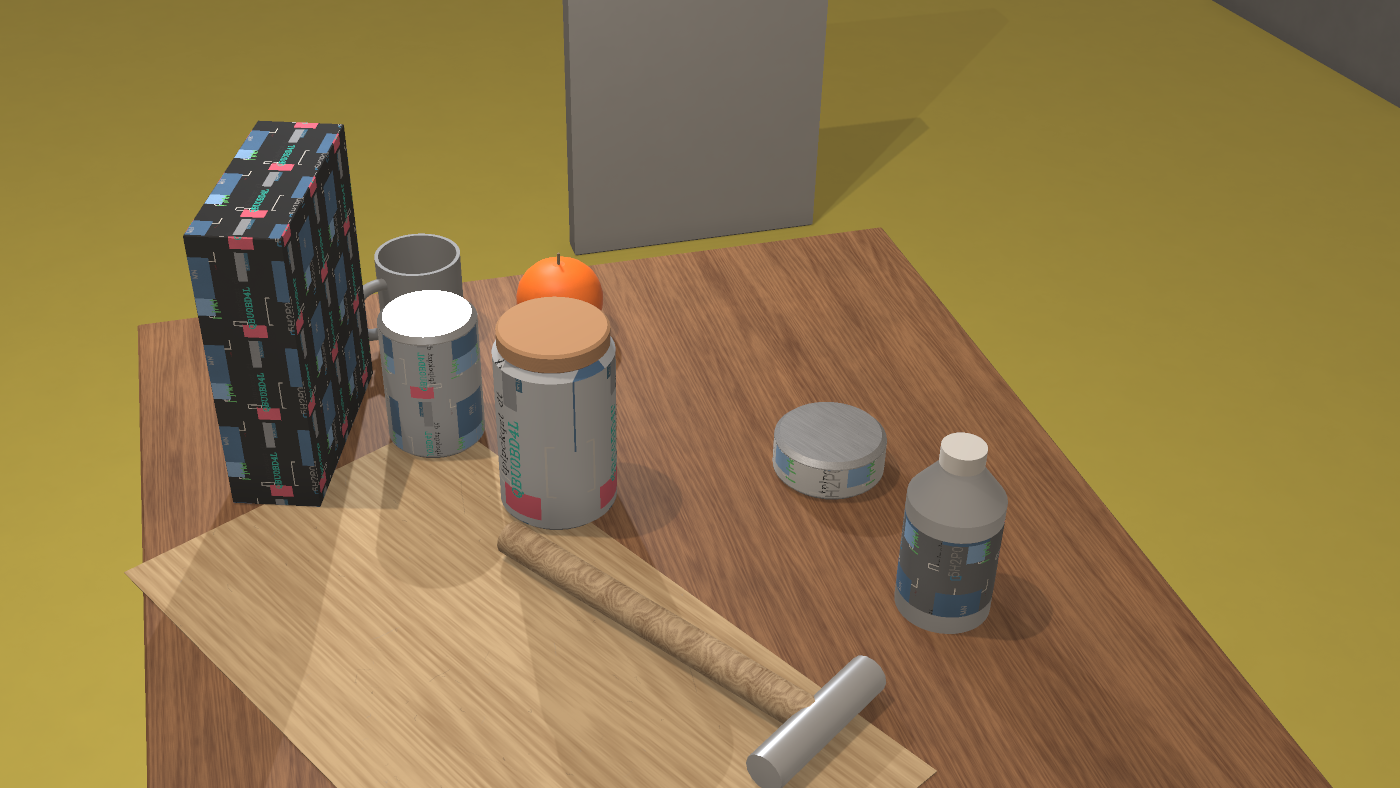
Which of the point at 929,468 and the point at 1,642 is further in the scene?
the point at 1,642

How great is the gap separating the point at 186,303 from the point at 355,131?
2.227ft

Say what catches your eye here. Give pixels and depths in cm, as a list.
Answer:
- can [432, 373]: 116.1 cm

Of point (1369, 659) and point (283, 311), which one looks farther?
point (1369, 659)

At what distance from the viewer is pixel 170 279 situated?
267.4cm

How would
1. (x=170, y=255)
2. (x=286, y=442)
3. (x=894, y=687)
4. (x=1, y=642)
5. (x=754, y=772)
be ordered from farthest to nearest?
1. (x=170, y=255)
2. (x=1, y=642)
3. (x=286, y=442)
4. (x=894, y=687)
5. (x=754, y=772)

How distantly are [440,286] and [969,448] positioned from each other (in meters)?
0.495

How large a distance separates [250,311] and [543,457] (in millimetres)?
220

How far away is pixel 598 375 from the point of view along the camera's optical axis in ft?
3.531

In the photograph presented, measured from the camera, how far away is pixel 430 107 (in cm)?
325.5

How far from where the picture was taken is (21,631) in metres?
1.972

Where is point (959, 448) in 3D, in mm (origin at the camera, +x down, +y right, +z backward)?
(35, 166, -1013)

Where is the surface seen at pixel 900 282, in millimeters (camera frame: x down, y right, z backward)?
(-102, 183, -1442)

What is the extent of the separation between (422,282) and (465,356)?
14.4 cm

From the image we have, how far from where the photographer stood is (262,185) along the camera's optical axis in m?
1.090

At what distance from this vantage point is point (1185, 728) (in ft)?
3.274

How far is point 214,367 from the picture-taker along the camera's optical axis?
3.579ft

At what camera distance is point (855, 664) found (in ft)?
3.283
